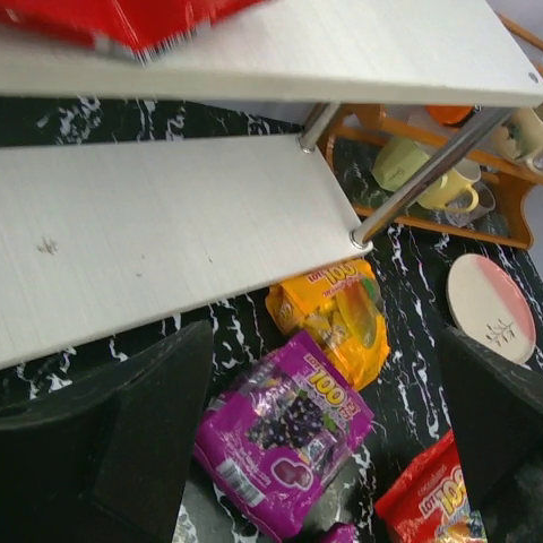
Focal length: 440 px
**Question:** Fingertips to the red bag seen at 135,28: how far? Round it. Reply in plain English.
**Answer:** Distance from the fingertips to the red bag seen at 135,28: 12 centimetres.

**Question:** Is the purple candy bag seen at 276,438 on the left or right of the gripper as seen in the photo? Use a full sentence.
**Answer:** To line up with the purple candy bag seen at 276,438, the gripper must shift left.

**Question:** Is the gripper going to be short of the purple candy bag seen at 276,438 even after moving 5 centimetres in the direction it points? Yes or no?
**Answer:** Yes.

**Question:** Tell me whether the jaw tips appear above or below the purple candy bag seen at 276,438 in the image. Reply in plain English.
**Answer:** In the image, the jaw tips are above the purple candy bag seen at 276,438.

